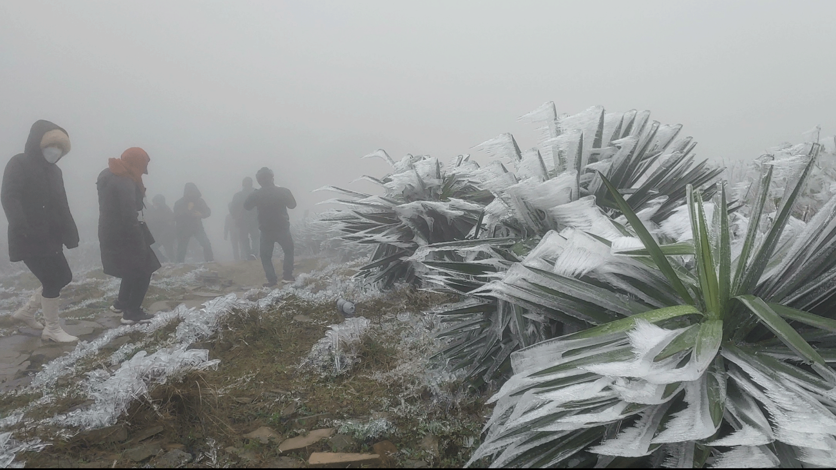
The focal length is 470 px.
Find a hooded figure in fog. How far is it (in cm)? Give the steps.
Pixel: (126, 233)
Endpoints: (123, 152), (131, 323)
Size in the image = √((131 − 123)² + (323 − 152)²) = 171 px
Physical size ≈ 147.0 cm
Depth = focal length × physical size ÷ size in the image = 470 × 147.0 ÷ 171 = 404.0 cm
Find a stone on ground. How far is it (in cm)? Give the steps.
Pixel: (343, 460)
Endpoints: (308, 460), (379, 459)
Size in the image = √((379 − 308)² + (460 − 459)²) = 71 px
Physical size ≈ 24.3 cm
Depth = focal length × physical size ÷ size in the image = 470 × 24.3 ÷ 71 = 160.9 cm
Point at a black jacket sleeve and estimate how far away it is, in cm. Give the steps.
Pixel: (67, 218)
Endpoints: (58, 169), (73, 247)
Size in the image = √((73 − 58)² + (247 − 169)²) = 79 px
Physical size ≈ 64.5 cm
Depth = focal length × physical size ÷ size in the image = 470 × 64.5 ÷ 79 = 383.7 cm
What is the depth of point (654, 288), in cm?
138.6
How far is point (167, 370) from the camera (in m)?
1.919
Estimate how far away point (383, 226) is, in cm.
292.7
